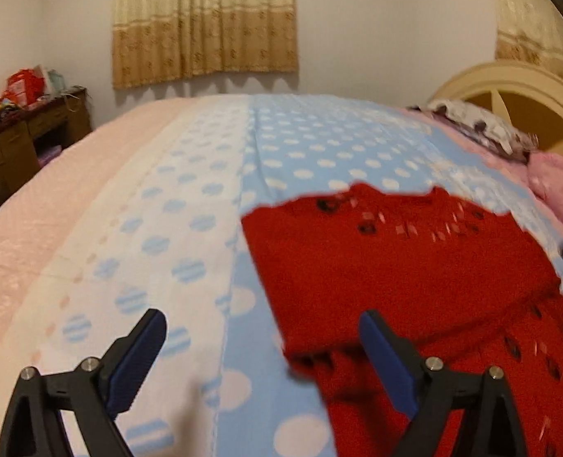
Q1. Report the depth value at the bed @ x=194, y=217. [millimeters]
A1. 277

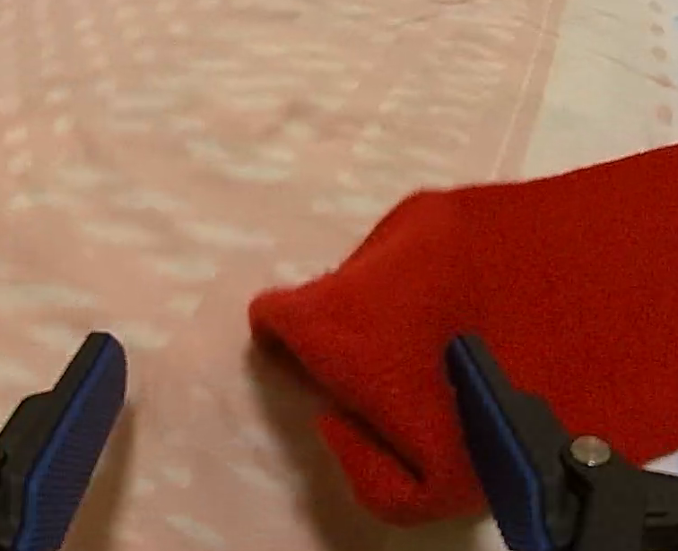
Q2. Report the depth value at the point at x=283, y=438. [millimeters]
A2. 128

